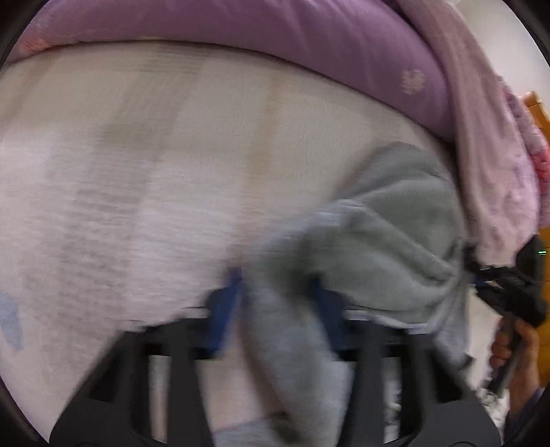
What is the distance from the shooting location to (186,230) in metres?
0.106

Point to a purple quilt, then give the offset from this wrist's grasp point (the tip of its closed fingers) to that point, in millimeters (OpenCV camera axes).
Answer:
(275,41), offset (0, -185, -3)

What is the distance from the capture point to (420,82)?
0.154m

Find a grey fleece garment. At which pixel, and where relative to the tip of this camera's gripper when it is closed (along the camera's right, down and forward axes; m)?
(388, 241), offset (0.075, -0.022, -0.006)

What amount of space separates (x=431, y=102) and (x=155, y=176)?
294 millimetres

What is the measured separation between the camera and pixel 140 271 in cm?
9.4

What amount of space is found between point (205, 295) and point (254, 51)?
0.649 ft

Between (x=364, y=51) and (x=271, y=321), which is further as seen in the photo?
(x=364, y=51)

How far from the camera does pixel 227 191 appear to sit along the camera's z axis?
0.387ft

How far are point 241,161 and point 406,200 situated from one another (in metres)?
0.121

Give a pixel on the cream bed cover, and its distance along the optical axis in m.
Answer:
(172, 155), 0.110 m

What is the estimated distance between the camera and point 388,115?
18.8cm

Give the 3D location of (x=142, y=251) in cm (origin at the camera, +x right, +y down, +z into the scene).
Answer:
(-7.2, 1.6, 9.6)

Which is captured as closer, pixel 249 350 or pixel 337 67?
pixel 249 350

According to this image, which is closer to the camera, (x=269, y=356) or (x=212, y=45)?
(x=269, y=356)

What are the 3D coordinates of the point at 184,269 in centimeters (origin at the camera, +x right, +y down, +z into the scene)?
(-4.9, 2.5, 10.3)

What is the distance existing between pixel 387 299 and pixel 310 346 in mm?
64

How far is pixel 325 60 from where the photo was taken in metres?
0.144

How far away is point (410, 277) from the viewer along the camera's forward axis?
0.136 meters

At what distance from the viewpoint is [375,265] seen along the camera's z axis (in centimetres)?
12.1
